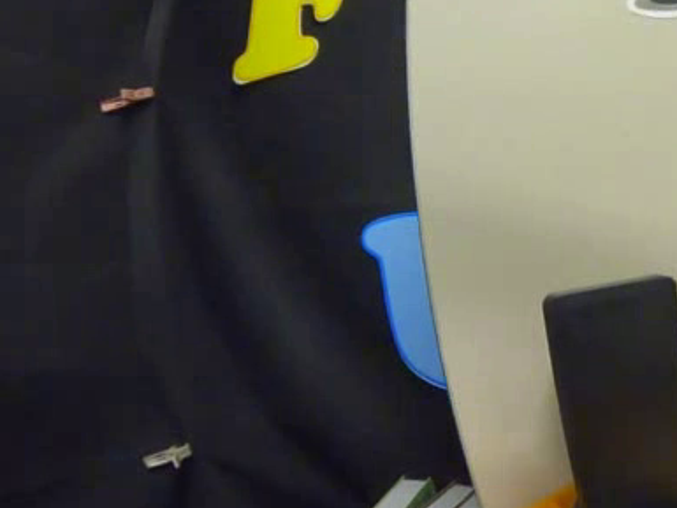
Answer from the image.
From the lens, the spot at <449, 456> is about 77.3 cm away.
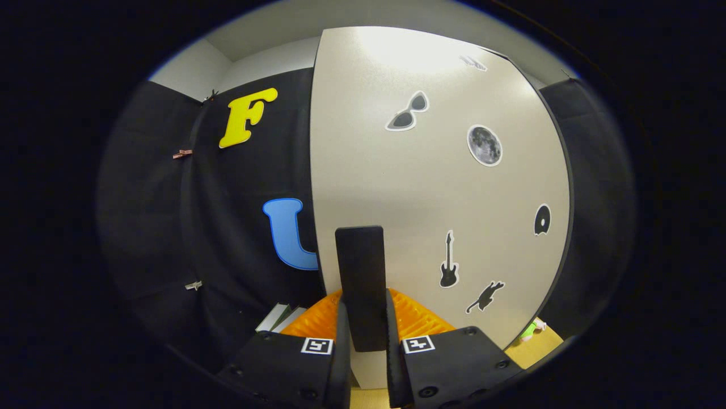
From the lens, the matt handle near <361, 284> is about 12.1 cm away.
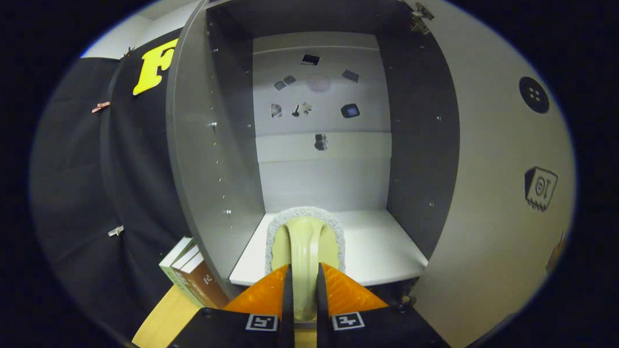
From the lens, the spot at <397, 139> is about 39.8 cm away.
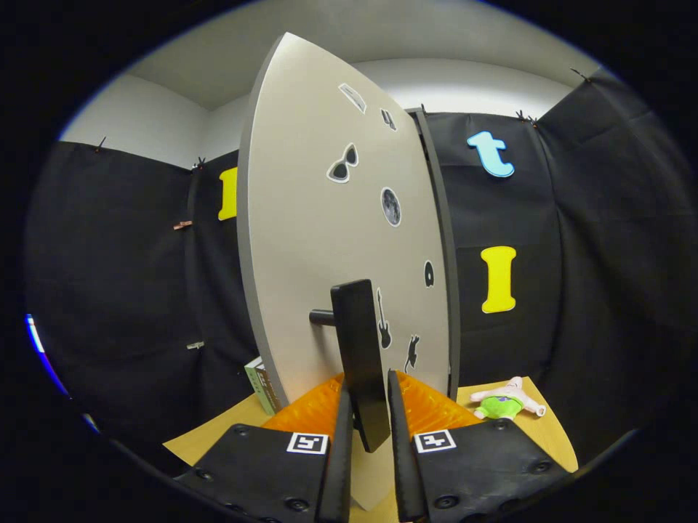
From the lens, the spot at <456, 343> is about 31.0 cm away.
